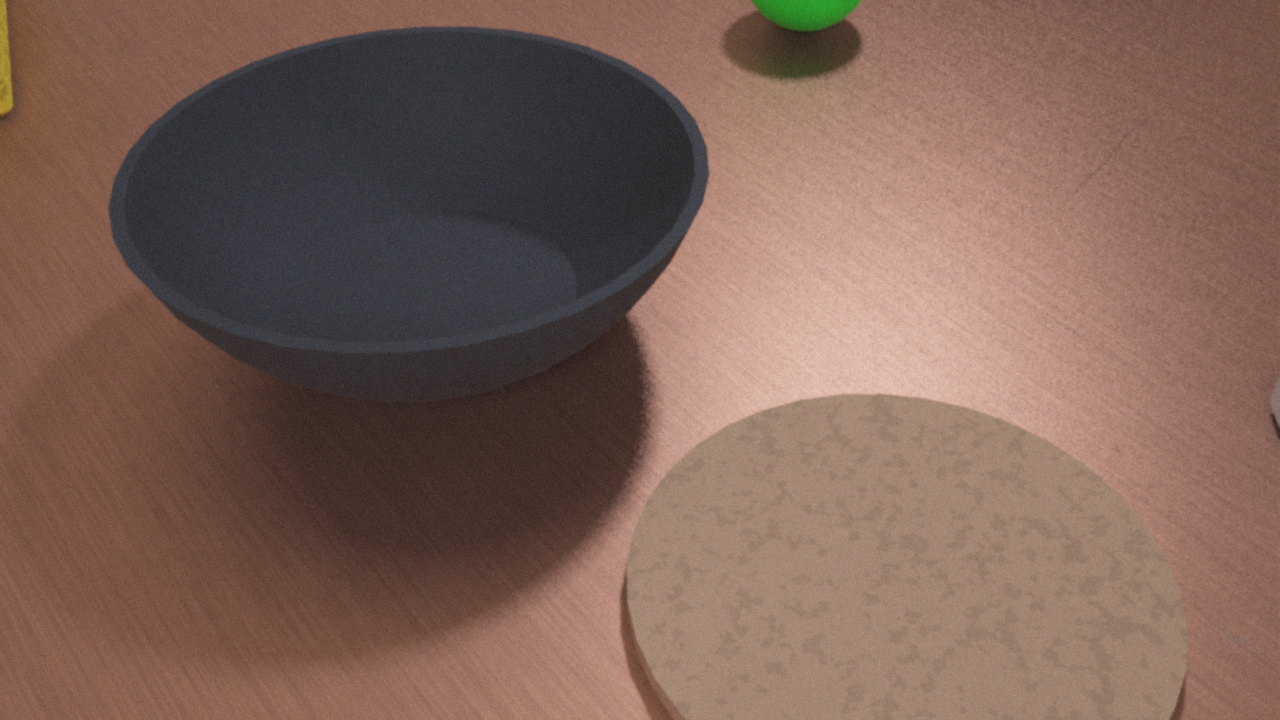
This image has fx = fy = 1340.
Camera-to-bowl at (411, 207) range? Tell me briefly.
Around 32.7 cm.
Compute the depth difference, the surface at (1256, 414) minus the surface at (389, 356). Answer in a sentence.
The gap is 4.3 cm.
How far into the scene is the surface at (405, 78), counting from the camera? Answer in a sentence.
The camera is 32.8 cm from the surface at (405, 78).
Estimate depth: the surface at (302, 241). Tell me briefly.
31.4 cm.
